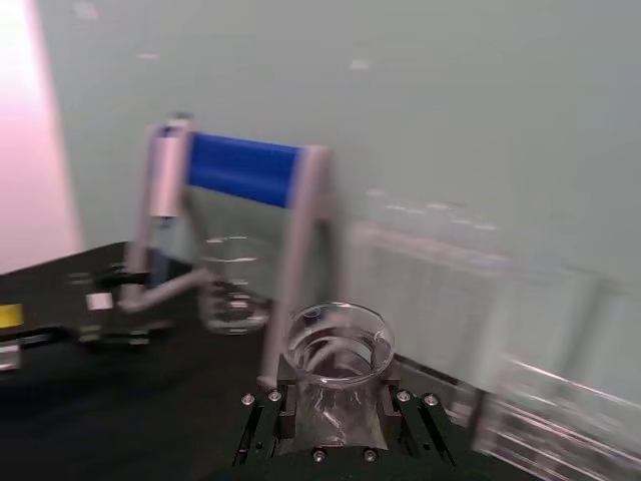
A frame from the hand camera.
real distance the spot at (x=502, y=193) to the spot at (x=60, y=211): 982 mm
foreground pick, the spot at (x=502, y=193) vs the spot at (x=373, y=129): the spot at (x=502, y=193)
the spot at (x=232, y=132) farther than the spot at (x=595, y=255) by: 226 mm
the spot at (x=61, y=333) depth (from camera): 352 mm
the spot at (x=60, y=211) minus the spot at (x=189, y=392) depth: 506 mm
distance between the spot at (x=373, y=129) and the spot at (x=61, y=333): 381 mm
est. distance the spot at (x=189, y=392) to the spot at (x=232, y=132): 366 mm
